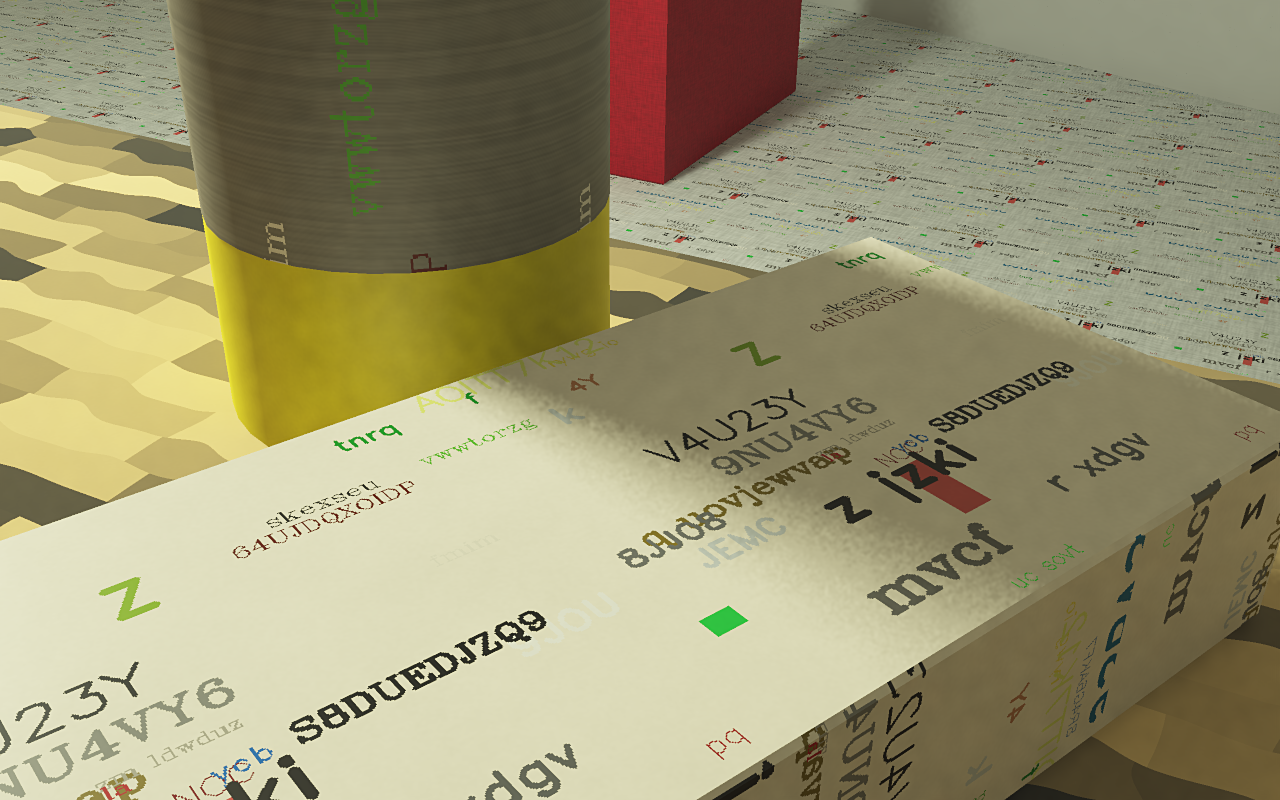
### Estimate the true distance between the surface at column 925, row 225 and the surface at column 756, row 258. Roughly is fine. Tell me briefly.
Roughly 294 mm in a straight line.

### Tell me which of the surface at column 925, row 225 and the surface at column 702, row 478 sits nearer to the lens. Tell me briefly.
Should be the surface at column 702, row 478.

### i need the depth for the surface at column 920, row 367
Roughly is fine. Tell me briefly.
Around 207 mm.

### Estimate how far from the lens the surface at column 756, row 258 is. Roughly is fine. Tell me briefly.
About 1931 mm.

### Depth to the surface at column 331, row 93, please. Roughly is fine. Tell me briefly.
208 mm from the camera.

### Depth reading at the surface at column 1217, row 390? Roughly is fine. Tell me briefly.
Roughly 202 mm from the viewpoint.

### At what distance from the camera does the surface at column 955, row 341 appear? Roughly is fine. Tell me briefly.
About 215 mm from the camera.

